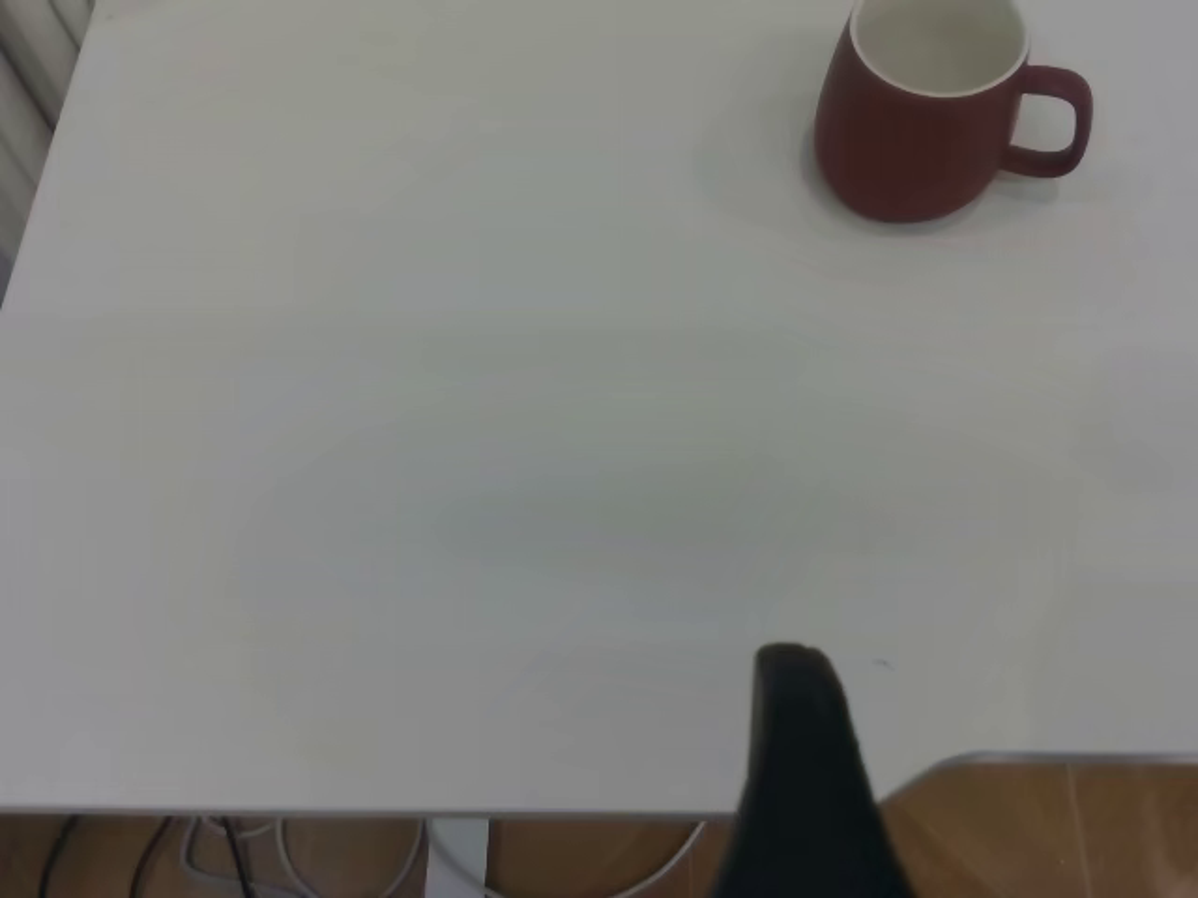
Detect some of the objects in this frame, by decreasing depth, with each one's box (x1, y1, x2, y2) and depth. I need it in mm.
gray curtain: [0, 0, 92, 275], 644 mm
dark red mug: [814, 0, 1091, 223], 507 mm

